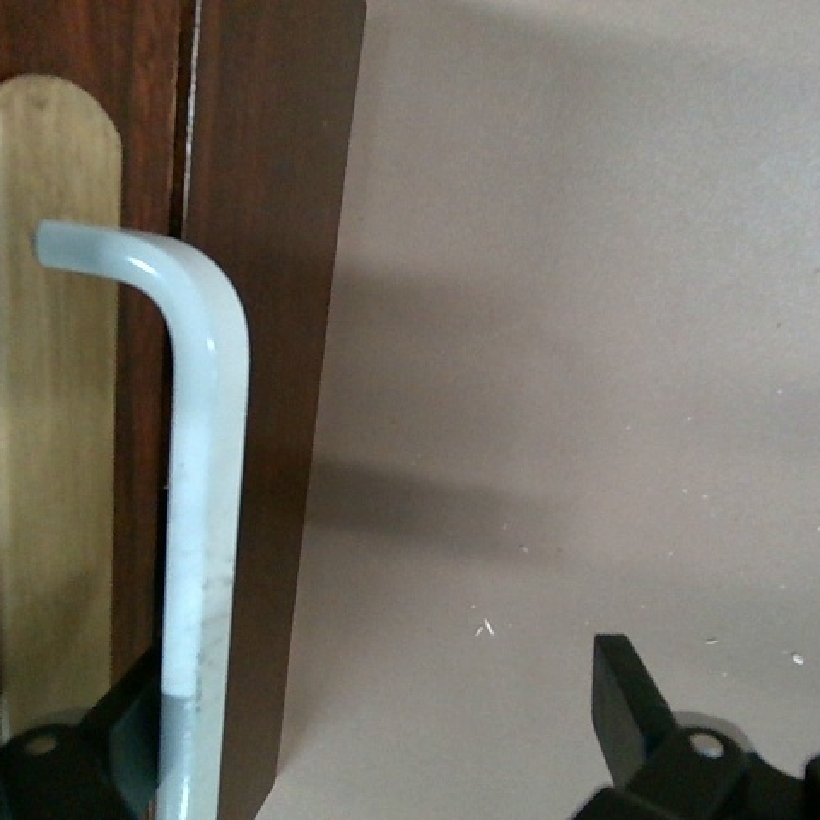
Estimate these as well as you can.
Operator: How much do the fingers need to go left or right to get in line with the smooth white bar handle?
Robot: Left: 2.6 cm
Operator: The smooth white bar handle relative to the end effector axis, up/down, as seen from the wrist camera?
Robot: Up: 8.5 cm
